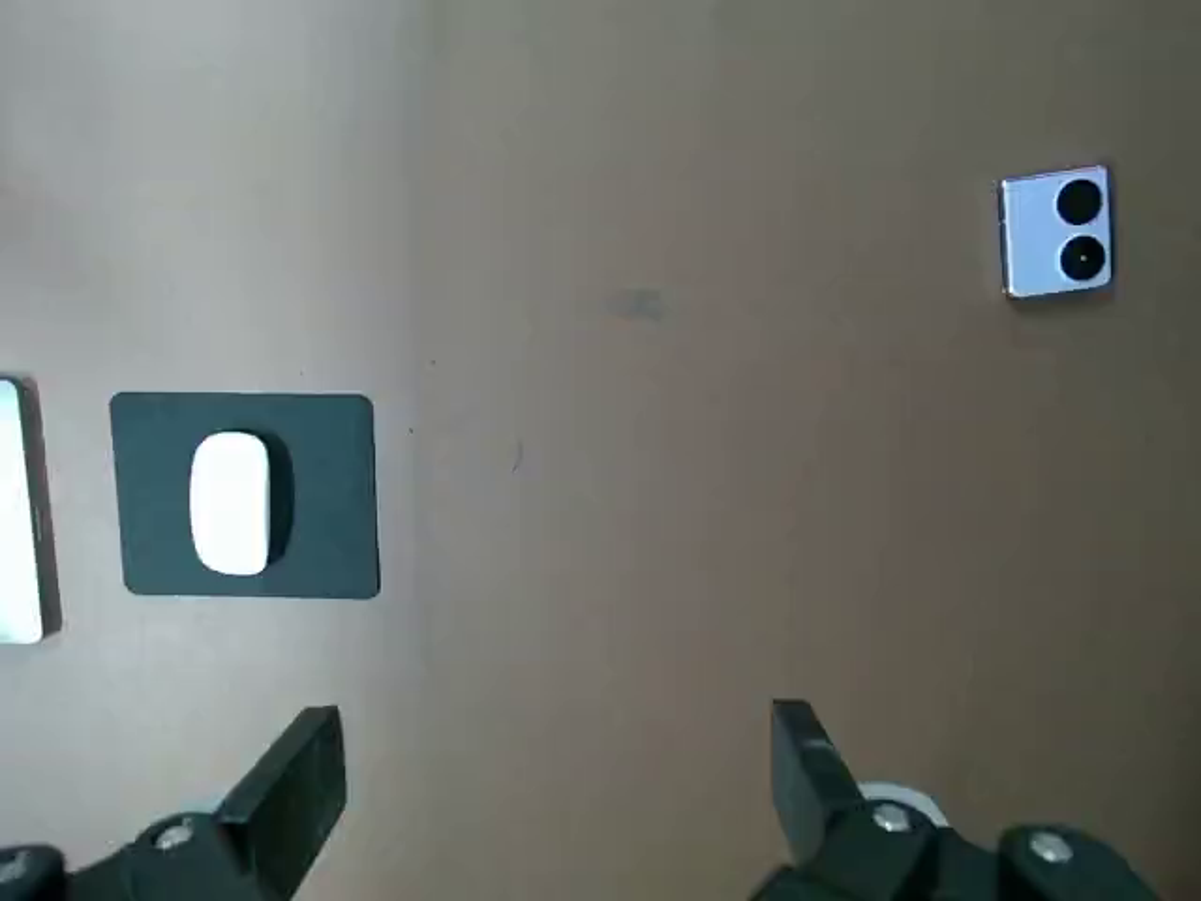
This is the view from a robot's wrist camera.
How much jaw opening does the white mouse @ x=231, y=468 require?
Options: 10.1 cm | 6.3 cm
6.3 cm
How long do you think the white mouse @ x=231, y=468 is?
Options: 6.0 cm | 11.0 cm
11.0 cm
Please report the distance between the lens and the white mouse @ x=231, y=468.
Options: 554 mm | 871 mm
554 mm
